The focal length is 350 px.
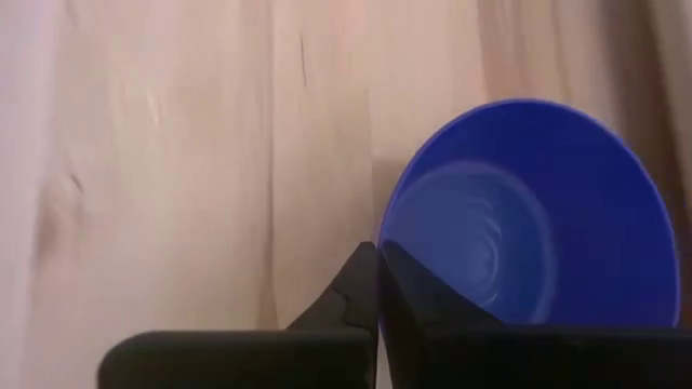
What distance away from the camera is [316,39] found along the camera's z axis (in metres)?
0.170

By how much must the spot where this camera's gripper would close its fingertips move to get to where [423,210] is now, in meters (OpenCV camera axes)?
(0.022, -0.013, 0.036)

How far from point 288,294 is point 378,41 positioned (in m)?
0.129

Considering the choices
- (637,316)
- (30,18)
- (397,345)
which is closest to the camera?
(397,345)

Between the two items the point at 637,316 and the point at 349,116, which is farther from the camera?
the point at 349,116

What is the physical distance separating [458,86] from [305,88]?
79 mm

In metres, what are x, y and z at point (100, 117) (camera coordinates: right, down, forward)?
(-0.102, -0.033, 0.146)

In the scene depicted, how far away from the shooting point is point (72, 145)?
0.467 feet

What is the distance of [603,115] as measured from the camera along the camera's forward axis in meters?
0.196

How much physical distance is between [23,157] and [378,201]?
14.7 cm

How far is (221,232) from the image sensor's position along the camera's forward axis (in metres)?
0.148

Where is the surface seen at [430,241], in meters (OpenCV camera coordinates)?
(0.036, 0.018, 0.146)

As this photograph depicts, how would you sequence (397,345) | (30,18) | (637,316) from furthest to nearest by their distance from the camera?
(30,18) → (637,316) → (397,345)

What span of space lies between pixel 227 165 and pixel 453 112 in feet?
0.370

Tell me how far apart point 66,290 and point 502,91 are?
217 mm

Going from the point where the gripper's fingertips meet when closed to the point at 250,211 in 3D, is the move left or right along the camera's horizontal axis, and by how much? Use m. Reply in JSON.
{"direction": "left", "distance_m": 0.050}

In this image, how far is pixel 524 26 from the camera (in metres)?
0.194

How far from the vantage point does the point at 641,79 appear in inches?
8.02

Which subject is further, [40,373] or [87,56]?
[87,56]

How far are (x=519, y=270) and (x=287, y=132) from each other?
0.389 feet

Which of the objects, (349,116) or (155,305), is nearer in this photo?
(155,305)

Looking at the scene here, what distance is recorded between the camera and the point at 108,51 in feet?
0.495

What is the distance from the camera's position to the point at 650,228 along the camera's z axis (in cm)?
12.6

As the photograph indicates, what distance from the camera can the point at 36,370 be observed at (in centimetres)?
12.8

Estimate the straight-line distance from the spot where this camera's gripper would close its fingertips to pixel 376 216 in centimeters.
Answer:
5.3

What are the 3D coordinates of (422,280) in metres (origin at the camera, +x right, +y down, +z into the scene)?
(0.018, 0.019, 0.078)

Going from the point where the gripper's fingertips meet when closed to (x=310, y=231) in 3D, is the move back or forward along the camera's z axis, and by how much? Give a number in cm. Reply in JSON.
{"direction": "forward", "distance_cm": 4.6}
